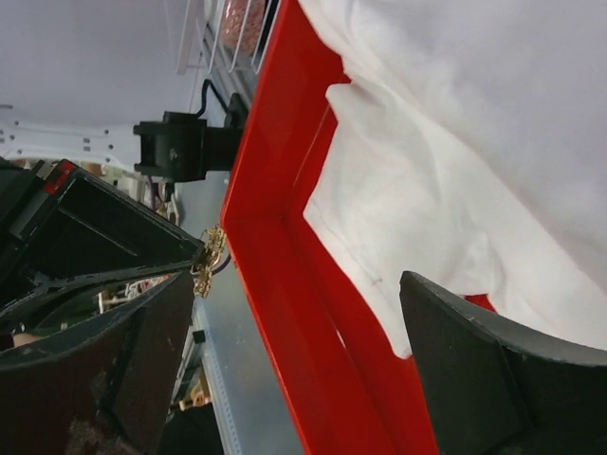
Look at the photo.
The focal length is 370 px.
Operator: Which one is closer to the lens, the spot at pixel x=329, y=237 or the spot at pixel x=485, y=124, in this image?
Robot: the spot at pixel x=485, y=124
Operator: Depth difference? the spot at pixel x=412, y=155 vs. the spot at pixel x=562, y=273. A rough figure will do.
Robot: approximately 11 cm
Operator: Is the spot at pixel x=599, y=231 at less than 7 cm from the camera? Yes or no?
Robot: no
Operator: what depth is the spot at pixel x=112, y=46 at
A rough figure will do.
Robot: approximately 66 cm
